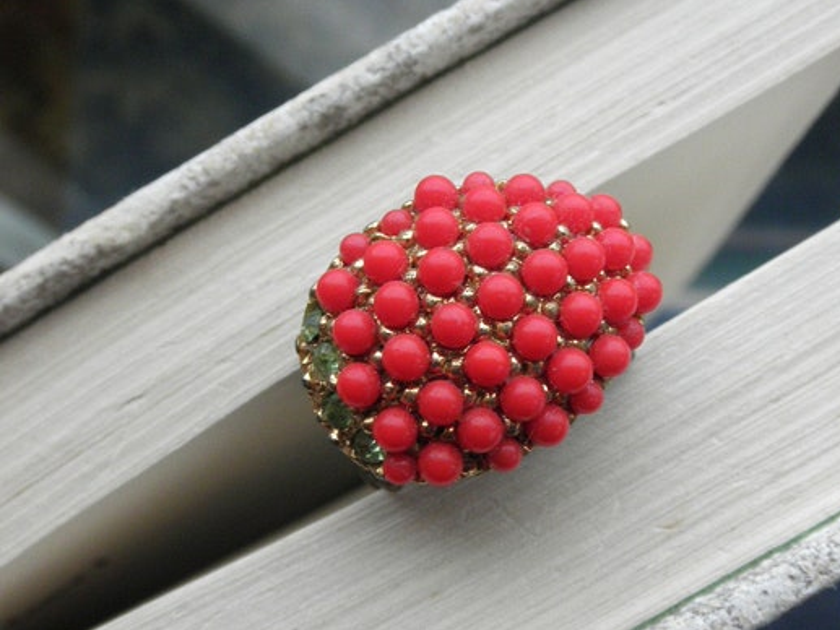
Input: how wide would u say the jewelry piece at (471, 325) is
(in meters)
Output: Best guess: 0.020 metres.
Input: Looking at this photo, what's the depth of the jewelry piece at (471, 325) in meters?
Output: Its depth is about 0.096 metres.
